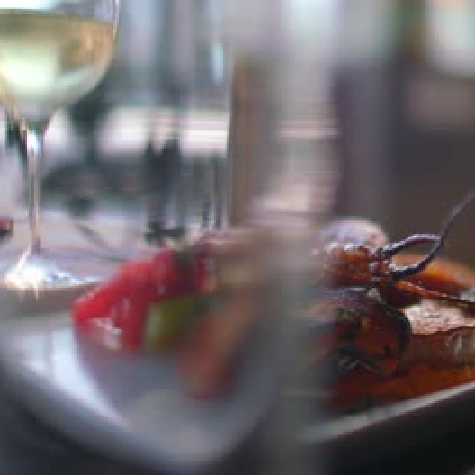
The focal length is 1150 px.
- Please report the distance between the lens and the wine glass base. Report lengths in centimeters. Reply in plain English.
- It's roughly 53.0 centimetres from the lens.
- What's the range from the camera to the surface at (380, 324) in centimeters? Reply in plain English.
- Around 61.5 centimetres.
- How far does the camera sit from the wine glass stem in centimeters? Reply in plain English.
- Estimated at 62.9 centimetres.
